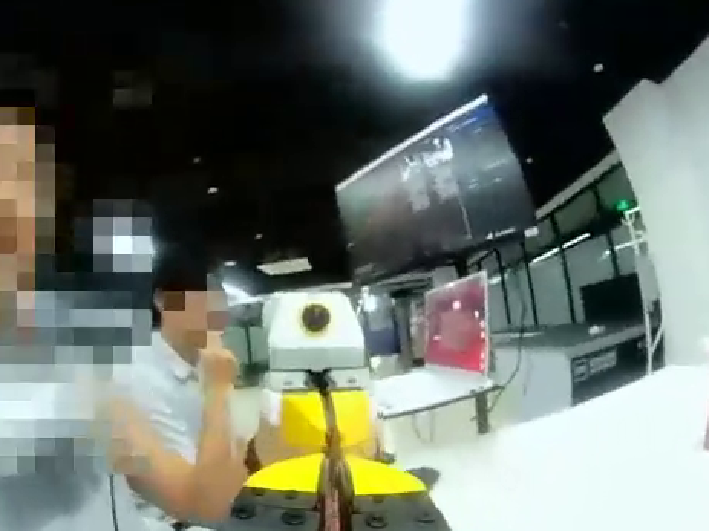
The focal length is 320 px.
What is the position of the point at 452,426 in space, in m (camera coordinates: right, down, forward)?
(0.267, 0.418, 0.756)

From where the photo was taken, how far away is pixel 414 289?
14.433 feet

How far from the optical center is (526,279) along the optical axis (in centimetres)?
452.4

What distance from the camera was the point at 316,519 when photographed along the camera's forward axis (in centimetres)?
6.2

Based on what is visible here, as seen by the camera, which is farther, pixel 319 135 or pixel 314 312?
pixel 319 135

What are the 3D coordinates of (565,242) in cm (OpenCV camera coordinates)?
(285.9, -38.8, 371.9)

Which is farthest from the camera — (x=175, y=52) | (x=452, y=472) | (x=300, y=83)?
(x=300, y=83)

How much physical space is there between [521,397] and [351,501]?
2404 millimetres

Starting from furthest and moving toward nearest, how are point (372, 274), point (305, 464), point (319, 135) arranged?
point (319, 135) → point (372, 274) → point (305, 464)

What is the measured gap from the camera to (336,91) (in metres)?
2.064

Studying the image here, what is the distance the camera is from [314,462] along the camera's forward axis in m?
0.098

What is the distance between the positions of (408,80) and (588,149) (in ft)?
7.332

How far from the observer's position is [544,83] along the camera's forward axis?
1.920 metres

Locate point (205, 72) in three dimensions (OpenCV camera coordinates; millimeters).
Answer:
(-909, -1270, 1650)

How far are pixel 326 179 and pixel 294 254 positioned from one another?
1559mm

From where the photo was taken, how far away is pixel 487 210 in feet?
2.217

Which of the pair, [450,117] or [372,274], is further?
[372,274]

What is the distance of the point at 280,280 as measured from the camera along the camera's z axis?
4538 millimetres

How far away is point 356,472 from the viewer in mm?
91

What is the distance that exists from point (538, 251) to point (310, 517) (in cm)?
503.7

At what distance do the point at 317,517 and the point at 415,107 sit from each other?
103.89 inches

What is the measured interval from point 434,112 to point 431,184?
1919 mm

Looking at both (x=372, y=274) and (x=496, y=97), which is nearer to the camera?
(x=372, y=274)
